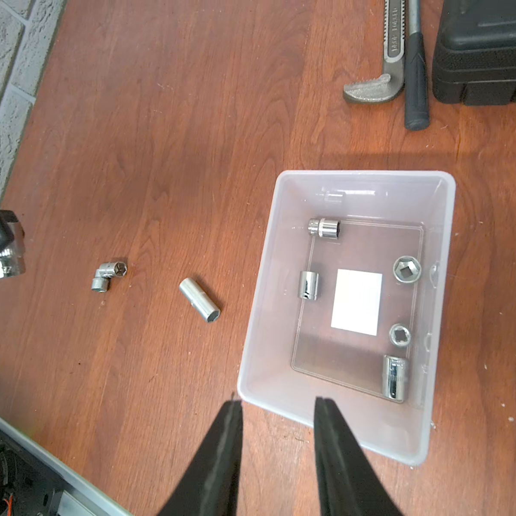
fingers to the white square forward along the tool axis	13 cm
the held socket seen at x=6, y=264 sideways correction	left 15 cm
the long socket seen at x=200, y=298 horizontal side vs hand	left
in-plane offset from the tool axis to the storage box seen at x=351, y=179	right 4 cm / up 4 cm
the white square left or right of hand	right
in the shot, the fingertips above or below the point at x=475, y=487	above
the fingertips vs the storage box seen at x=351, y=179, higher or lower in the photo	lower
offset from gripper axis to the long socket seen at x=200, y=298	left 8 cm / down 7 cm
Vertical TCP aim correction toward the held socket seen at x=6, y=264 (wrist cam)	up
